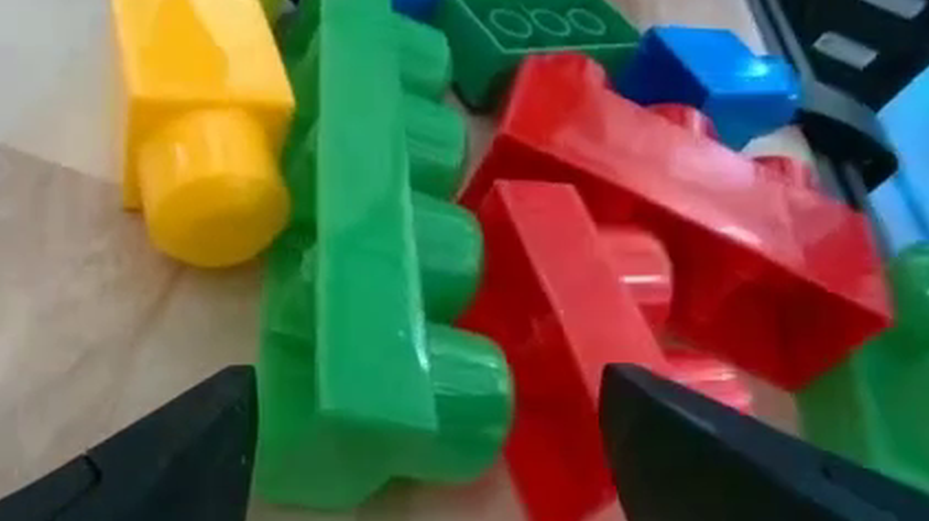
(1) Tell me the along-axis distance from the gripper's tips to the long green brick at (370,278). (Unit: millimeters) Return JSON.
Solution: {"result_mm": 7}
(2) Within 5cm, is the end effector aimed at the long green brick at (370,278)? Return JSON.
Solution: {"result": true}
